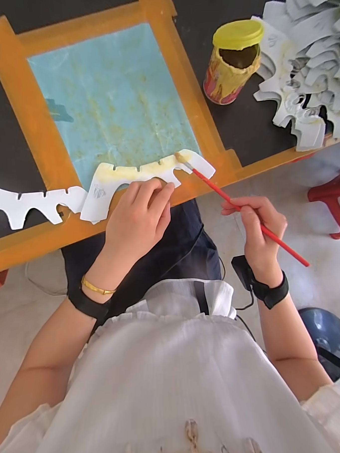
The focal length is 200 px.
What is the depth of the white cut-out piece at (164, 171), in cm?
31.7
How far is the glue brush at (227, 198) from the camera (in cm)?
28.8
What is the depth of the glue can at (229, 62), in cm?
29.9
